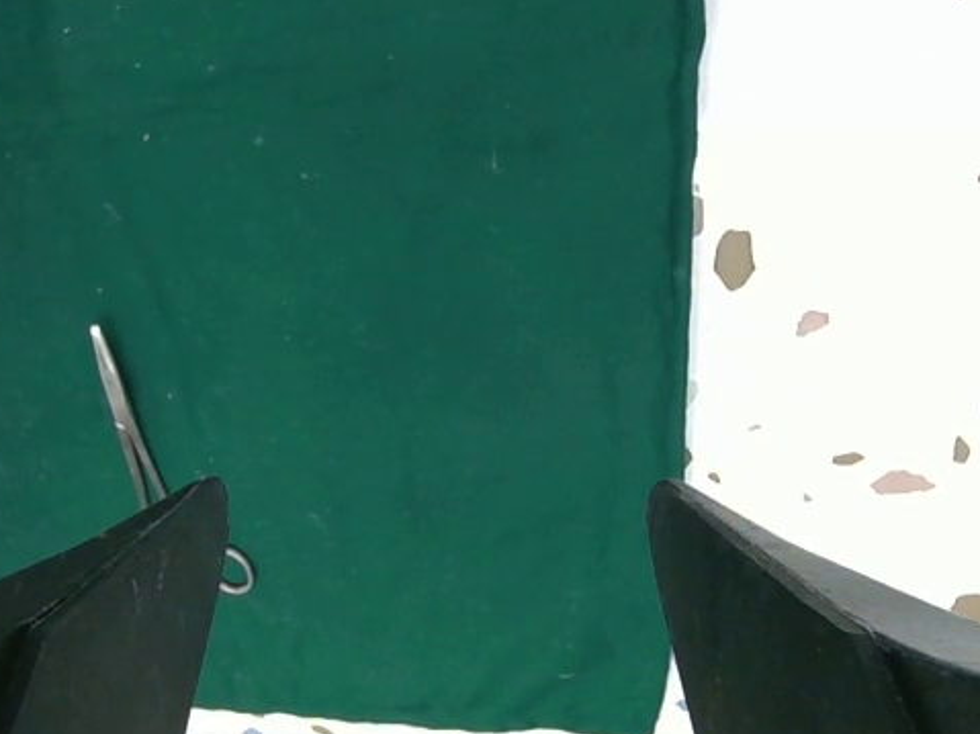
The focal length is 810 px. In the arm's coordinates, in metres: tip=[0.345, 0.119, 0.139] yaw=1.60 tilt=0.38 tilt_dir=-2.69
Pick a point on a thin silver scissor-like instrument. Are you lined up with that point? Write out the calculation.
Thin silver scissor-like instrument: at (148, 483)
Going straight down, the gripper lands at: (503, 256)
Error right in the image ≈ -0.142 m
Error up in the image ≈ -0.106 m
Image right, in the arm's axes = (cos(yaw), sin(yaw)) = (cos(1.60), sin(1.60)) = (-0.029, 1.000)
Image up, in the arm's axes = (-sin(yaw), cos(yaw)) = (-1.000, -0.029)
Move = error right * image right + error up * image up = -0.142 * (-0.029, 1.000) + (-0.106) * (-1.000, -0.029) = (0.110, -0.139) m
Goal = tip + move = (0.345, 0.119) + (0.110, -0.139) = (0.455, -0.020) m
Distance to move = sqrt(0.110^2 + (-0.139)^2) = 0.177 m
Lined up (within 0.02 m)? 0.177 >= 0.02, so no
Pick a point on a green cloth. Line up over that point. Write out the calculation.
Green cloth: at (348, 152)
Going straight down, the gripper lands at: (503, 256)
Error right in the image ≈ -0.048 m
Error up in the image ≈ 0.031 m
Image right, in the arm's axes = (cos(yaw), sin(yaw)) = (cos(1.60), sin(1.60)) = (-0.029, 1.000)
Image up, in the arm's axes = (-sin(yaw), cos(yaw)) = (-1.000, -0.029)
Move = error right * image right + error up * image up = -0.048 * (-0.029, 1.000) + 0.031 * (-1.000, -0.029) = (-0.030, -0.049) m
Goal = tip + move = (0.345, 0.119) + (-0.030, -0.049) = (0.315, 0.070) m
Distance to move = sqrt((-0.030)^2 + (-0.049)^2) = 0.057 m
Lined up to begin with (within 0.02 m)? 0.057 >= 0.02, so no
